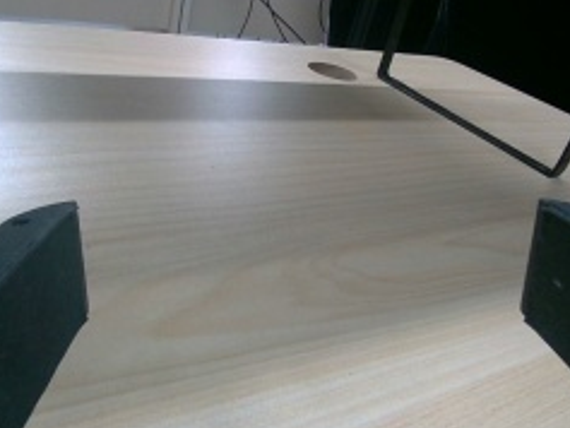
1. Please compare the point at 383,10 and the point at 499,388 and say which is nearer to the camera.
the point at 499,388
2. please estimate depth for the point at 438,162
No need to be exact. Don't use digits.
forty-seven centimetres
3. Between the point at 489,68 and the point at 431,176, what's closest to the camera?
the point at 431,176
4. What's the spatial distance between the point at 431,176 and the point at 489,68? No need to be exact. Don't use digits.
ninety-one centimetres
